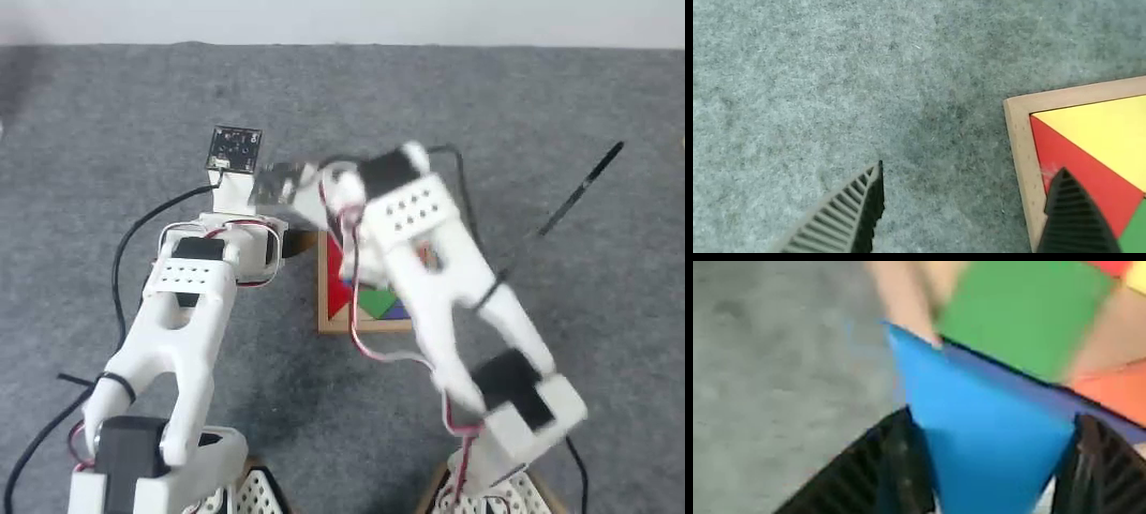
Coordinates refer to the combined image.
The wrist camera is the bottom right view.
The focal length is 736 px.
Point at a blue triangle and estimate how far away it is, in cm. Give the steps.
Position in the image: (983, 472)
Opposite edges: (932, 466), (1074, 423)
Size in the image = sqrt((1074 - 932)^2 + (466 - 423)^2) = 148 px
Real size ≈ 2.4 cm
Distance = focal length * real size / size in the image = 736 * 2.4 / 148 = 11.9 cm
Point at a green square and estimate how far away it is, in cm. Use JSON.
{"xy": [1023, 300], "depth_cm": 20.4}
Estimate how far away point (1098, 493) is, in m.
0.109
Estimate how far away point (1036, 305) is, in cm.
20.5
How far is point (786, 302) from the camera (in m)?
0.206
